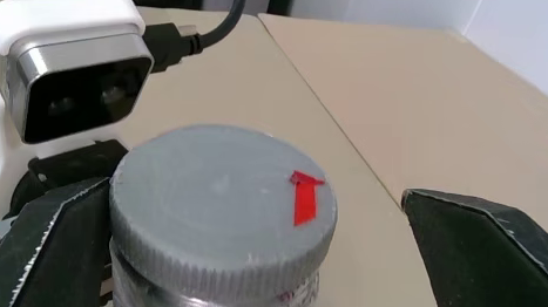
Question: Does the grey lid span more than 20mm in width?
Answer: Yep.

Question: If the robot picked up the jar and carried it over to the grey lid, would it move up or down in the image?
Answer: up

